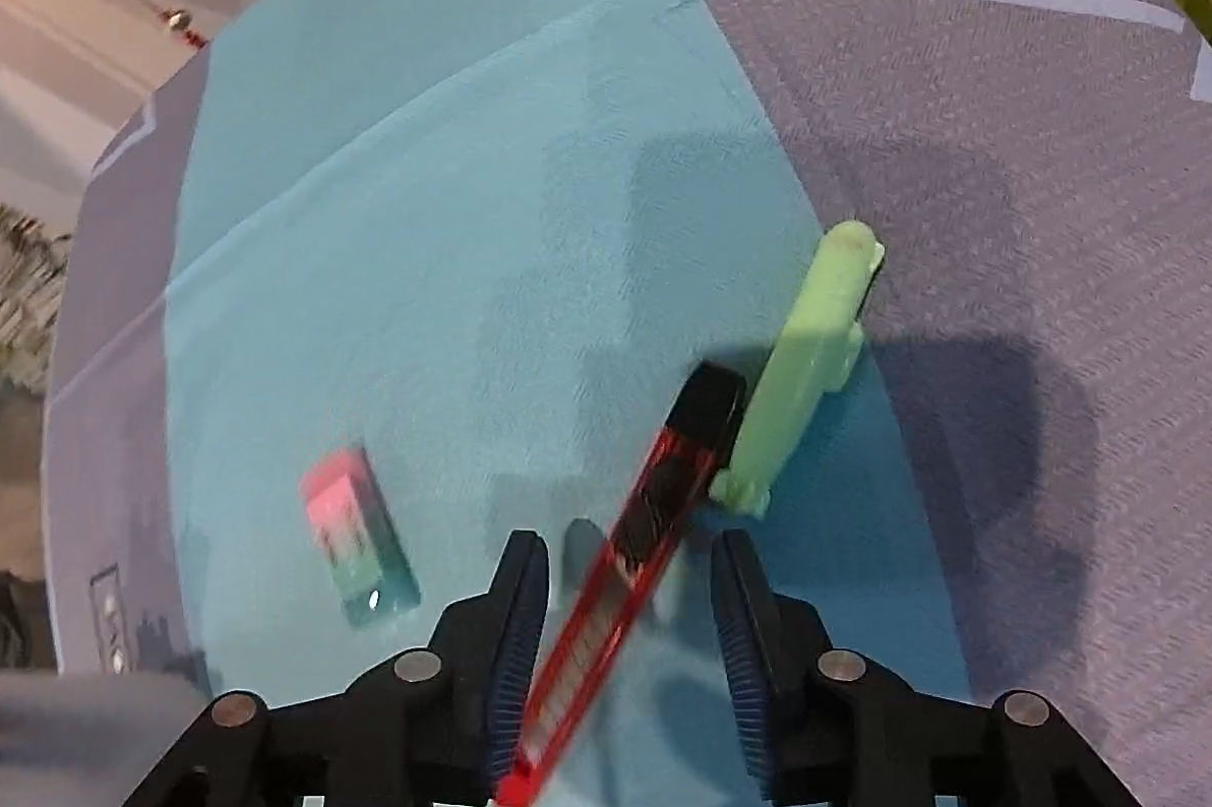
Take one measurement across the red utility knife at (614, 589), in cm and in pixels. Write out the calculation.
True size ≈ 1.5 cm
Edges: (585, 573), (646, 606)
Size in the image = √((646 − 585)² + (606 − 573)²) = 69 px
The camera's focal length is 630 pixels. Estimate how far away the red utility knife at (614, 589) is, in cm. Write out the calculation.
Distance = focal length × true size ÷ size in the image = 630 × 1.5 ÷ 69 = 13.7 cm
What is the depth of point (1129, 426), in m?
0.108
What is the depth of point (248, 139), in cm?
22.9
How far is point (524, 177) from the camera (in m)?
0.171
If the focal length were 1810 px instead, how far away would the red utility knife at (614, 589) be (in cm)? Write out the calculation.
Distance = focal length × true size ÷ size in the image = 1810 × 1.5 ÷ 69 = 39.3 cm
